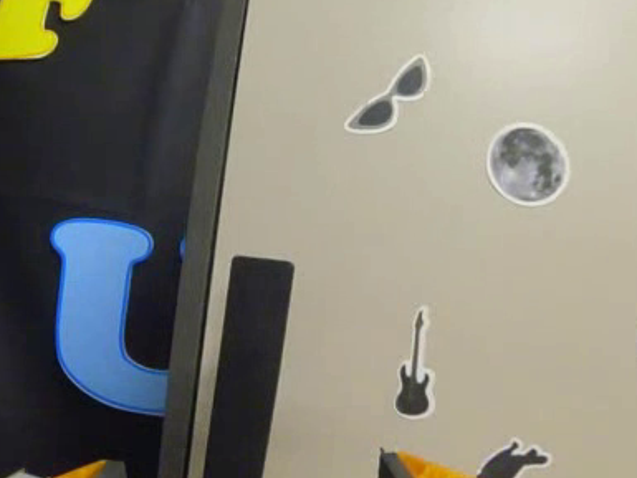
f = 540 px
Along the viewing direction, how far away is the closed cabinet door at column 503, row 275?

26.4 cm

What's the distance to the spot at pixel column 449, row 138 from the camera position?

27.4 cm

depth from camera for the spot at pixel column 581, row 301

25.8 cm

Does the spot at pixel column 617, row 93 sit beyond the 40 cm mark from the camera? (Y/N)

N

